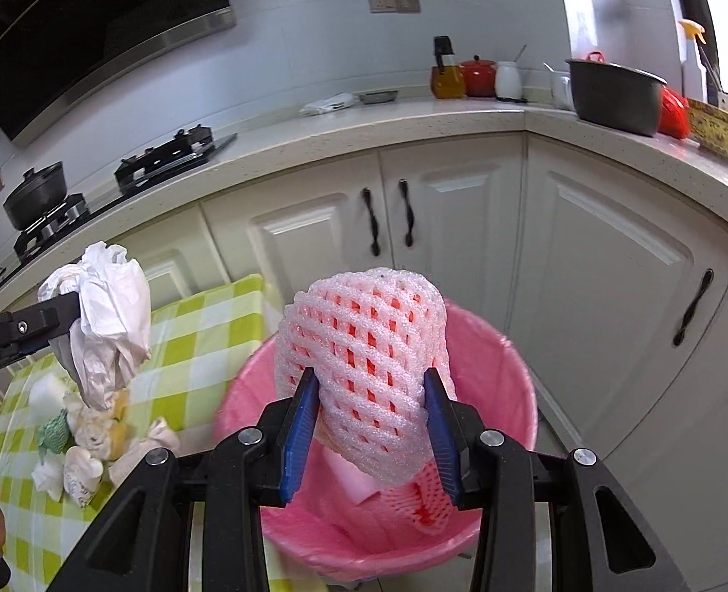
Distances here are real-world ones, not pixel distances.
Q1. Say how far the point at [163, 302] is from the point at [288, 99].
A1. Roughly 28.1 inches.

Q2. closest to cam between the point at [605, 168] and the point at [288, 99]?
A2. Should be the point at [605, 168].

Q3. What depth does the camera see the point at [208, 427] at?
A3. Estimated at 11.3 inches.

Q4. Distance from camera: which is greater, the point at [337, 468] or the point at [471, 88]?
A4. I think the point at [471, 88].

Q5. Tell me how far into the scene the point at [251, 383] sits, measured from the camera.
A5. The point at [251, 383] sits about 9.9 inches away.

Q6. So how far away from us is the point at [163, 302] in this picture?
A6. Looks like 19.7 inches.

